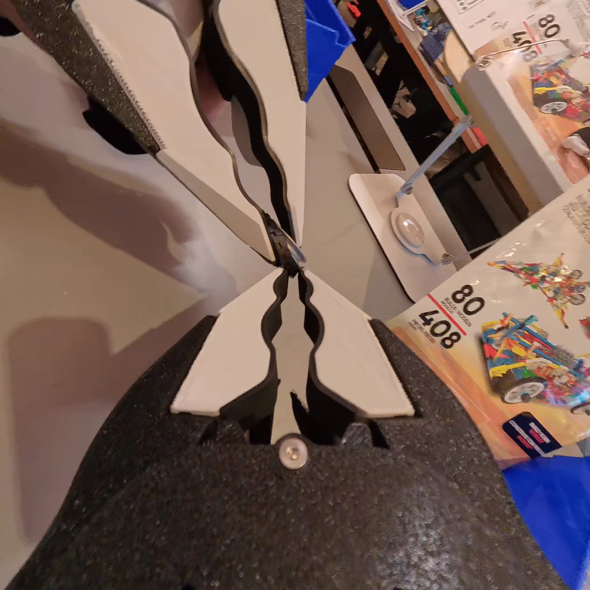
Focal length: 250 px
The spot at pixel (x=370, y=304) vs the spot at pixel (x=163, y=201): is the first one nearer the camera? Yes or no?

No

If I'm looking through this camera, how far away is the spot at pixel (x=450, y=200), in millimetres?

The depth is 1219 mm.

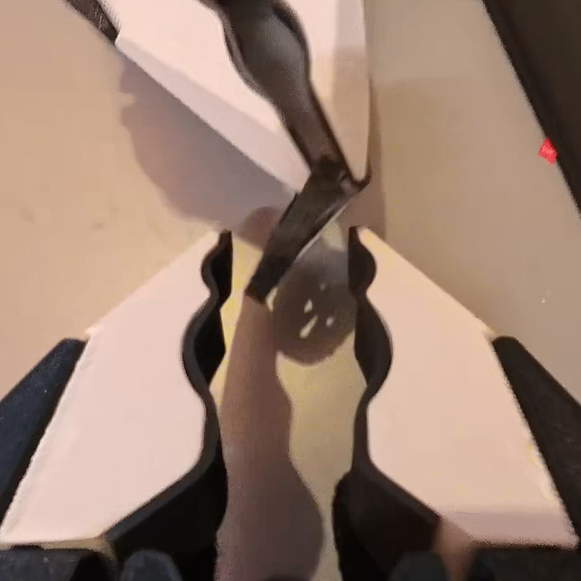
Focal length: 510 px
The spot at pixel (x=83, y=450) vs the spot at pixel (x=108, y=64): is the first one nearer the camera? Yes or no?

Yes

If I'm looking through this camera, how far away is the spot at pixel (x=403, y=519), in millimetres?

The depth is 67 mm.

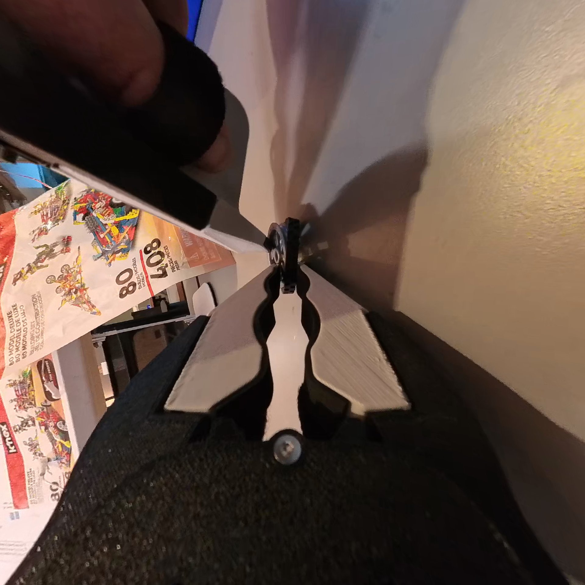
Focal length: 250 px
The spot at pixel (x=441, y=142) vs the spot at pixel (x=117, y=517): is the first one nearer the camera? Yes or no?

No

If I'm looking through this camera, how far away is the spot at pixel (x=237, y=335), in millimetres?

The depth is 85 mm.

